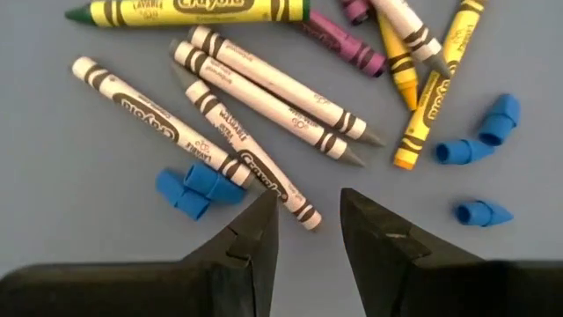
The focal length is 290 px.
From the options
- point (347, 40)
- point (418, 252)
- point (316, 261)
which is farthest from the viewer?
point (316, 261)

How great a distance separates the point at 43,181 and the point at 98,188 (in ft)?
0.071

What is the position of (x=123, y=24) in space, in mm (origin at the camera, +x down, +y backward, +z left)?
(-49, -105, 58)

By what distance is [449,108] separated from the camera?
0.414ft

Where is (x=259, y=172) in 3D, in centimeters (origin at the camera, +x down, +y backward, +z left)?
(0.6, -11.9, 0.8)

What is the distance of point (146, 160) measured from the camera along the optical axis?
0.387ft

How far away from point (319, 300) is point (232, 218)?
0.189ft

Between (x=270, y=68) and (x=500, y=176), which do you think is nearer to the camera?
(x=270, y=68)

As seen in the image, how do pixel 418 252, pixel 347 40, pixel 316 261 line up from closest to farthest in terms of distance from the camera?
pixel 418 252 < pixel 347 40 < pixel 316 261

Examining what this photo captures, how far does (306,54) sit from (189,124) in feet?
0.184

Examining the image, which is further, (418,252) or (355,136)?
(355,136)

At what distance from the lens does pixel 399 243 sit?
6.5 centimetres

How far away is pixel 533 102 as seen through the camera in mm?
129

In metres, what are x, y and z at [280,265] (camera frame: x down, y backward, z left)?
(0.049, -0.130, 0.000)

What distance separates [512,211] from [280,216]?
4.42 inches

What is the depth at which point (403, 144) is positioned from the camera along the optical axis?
0.123 m

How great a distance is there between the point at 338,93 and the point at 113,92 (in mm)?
89

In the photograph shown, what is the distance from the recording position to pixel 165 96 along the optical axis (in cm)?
11.5

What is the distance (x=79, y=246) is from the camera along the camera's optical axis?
0.121 meters

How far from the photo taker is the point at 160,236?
0.123 meters

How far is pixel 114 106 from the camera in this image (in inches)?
4.48

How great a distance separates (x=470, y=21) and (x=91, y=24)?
0.149m

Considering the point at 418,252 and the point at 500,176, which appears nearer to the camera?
the point at 418,252
